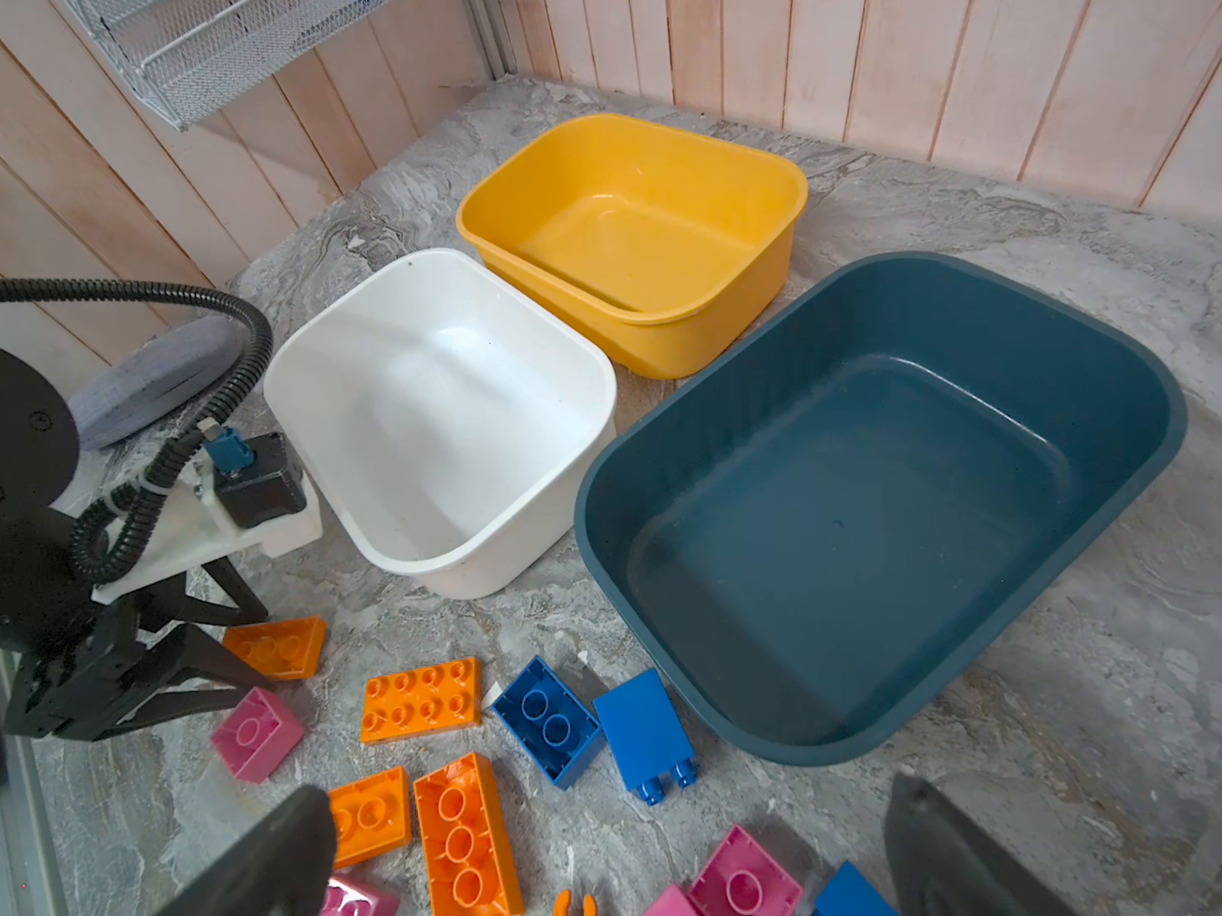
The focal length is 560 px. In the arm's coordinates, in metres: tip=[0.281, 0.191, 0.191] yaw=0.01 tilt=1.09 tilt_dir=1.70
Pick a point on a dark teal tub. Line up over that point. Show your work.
Dark teal tub: at (833, 515)
Where the gripper would land: (692, 874)
Offset right in the picture: about 0.091 m
Offset up in the picture: about 0.150 m
Picture right, in the arm's axes = (cos(yaw), sin(yaw)) = (cos(0.01), sin(0.01)) = (1.000, 0.010)
Picture up, in the arm's axes = (-sin(yaw), cos(yaw)) = (-0.010, 1.000)
Move = offset right * picture right + offset up * picture up = 0.091 * (1.000, 0.010) + 0.150 * (-0.010, 1.000) = (0.089, 0.151) m
Target = tip + move = (0.281, 0.191) + (0.089, 0.151) = (0.370, 0.342) m
Length of the move = sqrt(0.089^2 + 0.151^2) = 0.175 m
Lined up before the move (within 0.02 m)? 0.175 >= 0.02, so no
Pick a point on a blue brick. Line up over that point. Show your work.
Blue brick: at (653, 752)
Where the gripper would land: (692, 874)
Offset right in the picture: about -0.010 m
Offset up in the picture: about 0.039 m
Picture right, in the arm's axes = (cos(yaw), sin(yaw)) = (cos(0.01), sin(0.01)) = (1.000, 0.010)
Picture up, in the arm's axes = (-sin(yaw), cos(yaw)) = (-0.010, 1.000)
Move = offset right * picture right + offset up * picture up = -0.010 * (1.000, 0.010) + 0.039 * (-0.010, 1.000) = (-0.010, 0.039) m
Target = tip + move = (0.281, 0.191) + (-0.010, 0.039) = (0.271, 0.230) m
Length of the move = sqrt((-0.010)^2 + 0.039^2) = 0.040 m
Lined up before the move (within 0.02 m)? 0.040 >= 0.02, so no
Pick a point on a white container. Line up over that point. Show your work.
White container: at (441, 400)
Where the gripper would land: (692, 874)
Offset right in the picture: about -0.157 m
Offset up in the picture: about 0.285 m
Picture right, in the arm's axes = (cos(yaw), sin(yaw)) = (cos(0.01), sin(0.01)) = (1.000, 0.010)
Picture up, in the arm's axes = (-sin(yaw), cos(yaw)) = (-0.010, 1.000)
Move = offset right * picture right + offset up * picture up = -0.157 * (1.000, 0.010) + 0.285 * (-0.010, 1.000) = (-0.160, 0.283) m
Target = tip + move = (0.281, 0.191) + (-0.160, 0.283) = (0.121, 0.474) m
Length of the move = sqrt((-0.160)^2 + 0.283^2) = 0.325 m
Lined up before the move (within 0.02 m)? 0.325 >= 0.02, so no
